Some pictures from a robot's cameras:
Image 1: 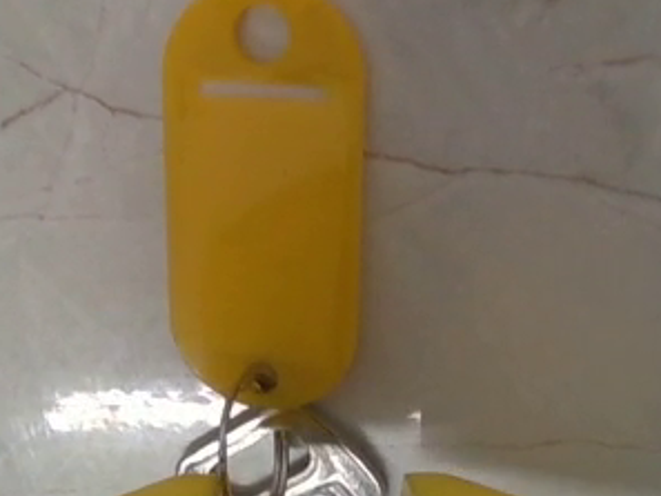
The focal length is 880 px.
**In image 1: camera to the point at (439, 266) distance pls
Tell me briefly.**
Roughly 0.10 m.

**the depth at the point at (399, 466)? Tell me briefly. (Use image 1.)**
0.11 m.

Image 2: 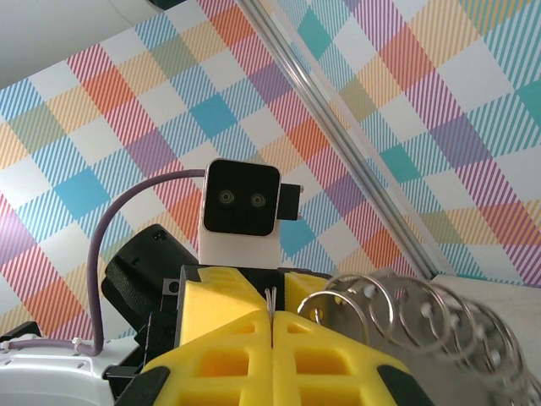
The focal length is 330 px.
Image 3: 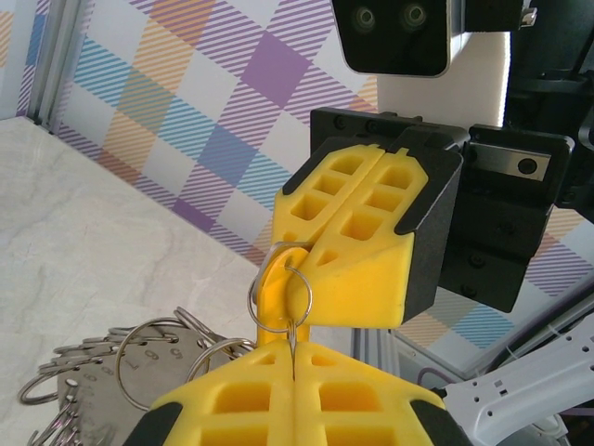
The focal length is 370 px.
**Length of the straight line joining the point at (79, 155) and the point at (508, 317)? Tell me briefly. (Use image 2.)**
~0.91 m

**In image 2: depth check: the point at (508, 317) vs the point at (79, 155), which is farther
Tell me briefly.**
The point at (79, 155) is more distant.

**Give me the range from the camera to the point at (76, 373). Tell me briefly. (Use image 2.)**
That's 0.28 m.

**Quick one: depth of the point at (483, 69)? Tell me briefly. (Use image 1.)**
Its depth is about 0.09 m.

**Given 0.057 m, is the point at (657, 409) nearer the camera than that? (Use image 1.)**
Nope.

